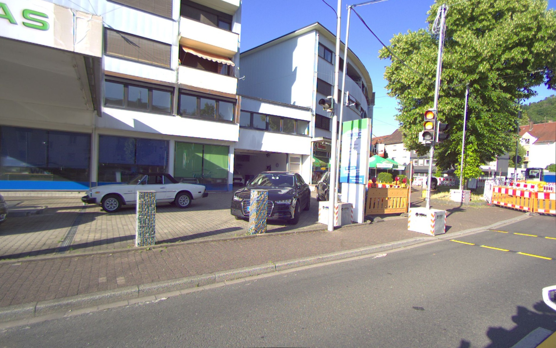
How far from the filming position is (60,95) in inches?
439

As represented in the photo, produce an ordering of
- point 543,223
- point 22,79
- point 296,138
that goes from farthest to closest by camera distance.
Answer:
point 296,138
point 543,223
point 22,79

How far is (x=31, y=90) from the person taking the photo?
1053 cm

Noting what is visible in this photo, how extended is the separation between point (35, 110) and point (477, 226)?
1794 cm

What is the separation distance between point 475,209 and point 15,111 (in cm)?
2040

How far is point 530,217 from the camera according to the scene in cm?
1114

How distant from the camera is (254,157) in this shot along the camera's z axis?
2573 cm

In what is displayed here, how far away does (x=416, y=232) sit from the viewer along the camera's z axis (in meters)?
7.54

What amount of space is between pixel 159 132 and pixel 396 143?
224 feet

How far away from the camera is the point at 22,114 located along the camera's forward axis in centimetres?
1237

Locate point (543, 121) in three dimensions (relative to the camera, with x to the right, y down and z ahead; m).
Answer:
(68.51, -13.60, 74.12)

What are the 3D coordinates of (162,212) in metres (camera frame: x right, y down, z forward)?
(-3.78, 1.12, 9.14)

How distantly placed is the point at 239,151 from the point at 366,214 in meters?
16.7

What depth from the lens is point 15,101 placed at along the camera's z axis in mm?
12212

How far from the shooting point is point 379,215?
1021 centimetres

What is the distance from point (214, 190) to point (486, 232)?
13.3 meters

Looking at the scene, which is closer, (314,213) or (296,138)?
(314,213)

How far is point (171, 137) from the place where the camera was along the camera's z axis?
53.4 feet

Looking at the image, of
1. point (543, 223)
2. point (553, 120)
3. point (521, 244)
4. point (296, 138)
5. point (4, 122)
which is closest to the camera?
point (521, 244)

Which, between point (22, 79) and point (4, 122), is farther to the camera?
point (4, 122)

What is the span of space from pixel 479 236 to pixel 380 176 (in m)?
13.3

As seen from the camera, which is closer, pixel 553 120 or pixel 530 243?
pixel 530 243

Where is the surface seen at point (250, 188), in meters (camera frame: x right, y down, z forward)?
(-0.68, 0.27, 6.55)
